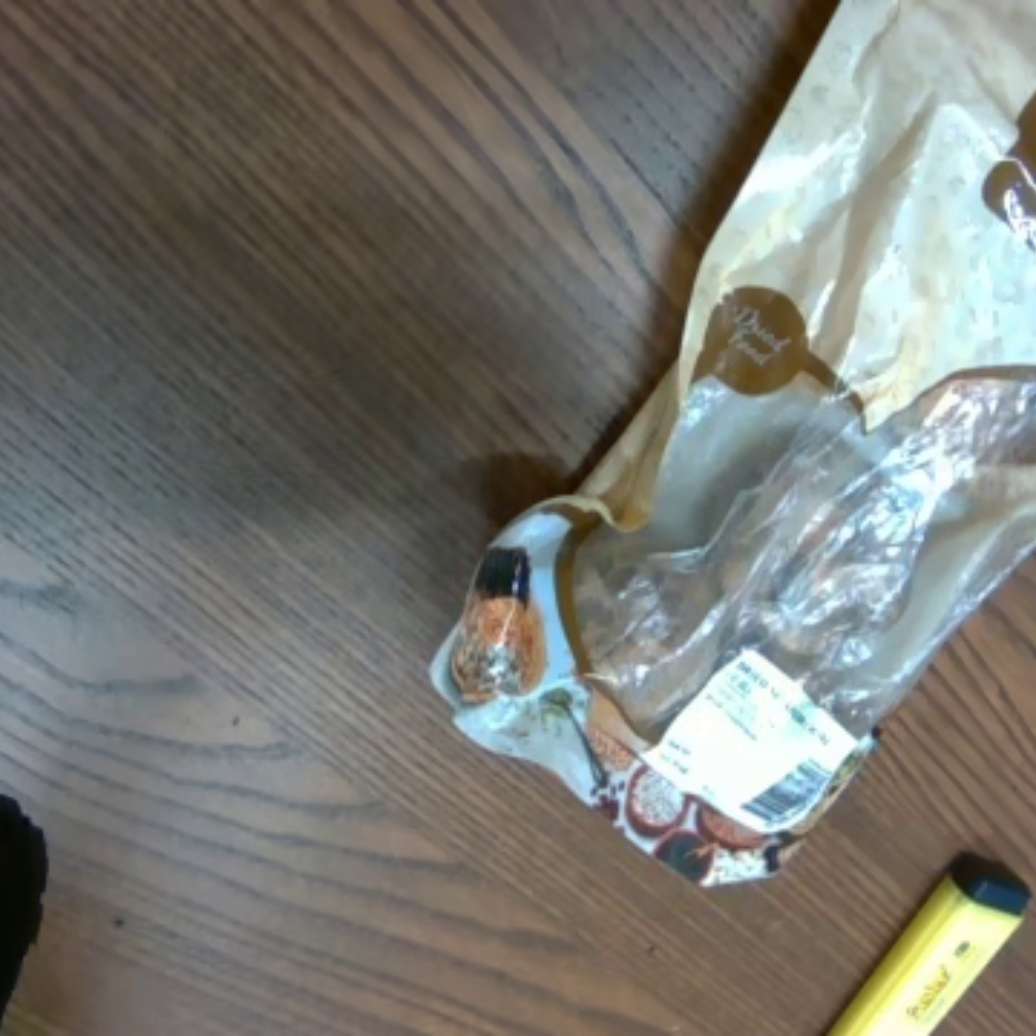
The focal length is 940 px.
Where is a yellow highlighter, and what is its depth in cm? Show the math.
Location: (971, 916)
Edge pixels: (898, 938), (965, 987)
Apparent size = sqrt((965 - 898)^2 + (987 - 938)^2) = 83 px
Physical size ≈ 2.6 cm
Distance from the camera = focal length * physical size / apparent size = 940 * 2.6 / 83 = 29.4 cm
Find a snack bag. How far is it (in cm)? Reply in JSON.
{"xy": [1008, 320], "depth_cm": 19.3}
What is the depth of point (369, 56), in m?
0.191
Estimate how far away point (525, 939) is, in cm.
28.2
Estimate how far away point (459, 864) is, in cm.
26.9
